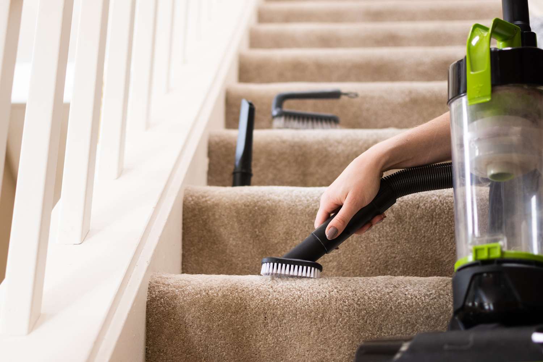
The estimate for the length of the green plastic latch @ x=483, y=56 is 5.1 inches.
